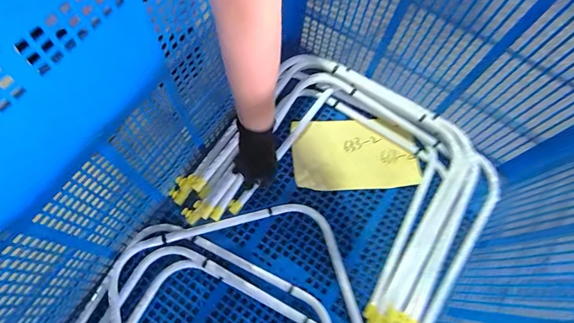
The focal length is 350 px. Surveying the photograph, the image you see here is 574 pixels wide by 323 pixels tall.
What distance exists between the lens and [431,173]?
804 mm

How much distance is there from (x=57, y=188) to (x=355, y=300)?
21.65 inches

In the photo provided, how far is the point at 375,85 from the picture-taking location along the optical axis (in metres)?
0.81

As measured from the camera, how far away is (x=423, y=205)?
78.0 centimetres

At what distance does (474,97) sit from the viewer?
2.254ft

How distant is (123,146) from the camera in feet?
1.77

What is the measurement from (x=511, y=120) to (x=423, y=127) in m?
0.16

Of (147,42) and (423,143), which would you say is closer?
(147,42)

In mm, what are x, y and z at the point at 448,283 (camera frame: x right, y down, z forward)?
(329, 251, 726)

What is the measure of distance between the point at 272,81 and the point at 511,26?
0.40 metres

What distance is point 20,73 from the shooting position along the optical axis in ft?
1.06

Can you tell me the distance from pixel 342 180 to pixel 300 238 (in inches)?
6.29

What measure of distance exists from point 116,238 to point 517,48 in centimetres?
77.0

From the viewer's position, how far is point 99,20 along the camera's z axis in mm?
369

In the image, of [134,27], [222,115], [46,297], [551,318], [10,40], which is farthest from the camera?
[222,115]

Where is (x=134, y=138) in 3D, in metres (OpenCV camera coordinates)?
(-0.243, -0.036, 0.552)

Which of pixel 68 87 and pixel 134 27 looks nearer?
pixel 68 87

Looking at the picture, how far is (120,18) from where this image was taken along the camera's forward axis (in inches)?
15.48

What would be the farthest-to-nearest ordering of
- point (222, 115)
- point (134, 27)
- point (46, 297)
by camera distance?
point (222, 115) > point (46, 297) > point (134, 27)

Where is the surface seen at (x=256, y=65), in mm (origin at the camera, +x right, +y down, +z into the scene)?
(-33, -104, 379)

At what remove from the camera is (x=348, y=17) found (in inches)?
28.27

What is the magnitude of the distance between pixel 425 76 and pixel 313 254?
0.43 meters

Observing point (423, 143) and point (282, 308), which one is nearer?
point (282, 308)
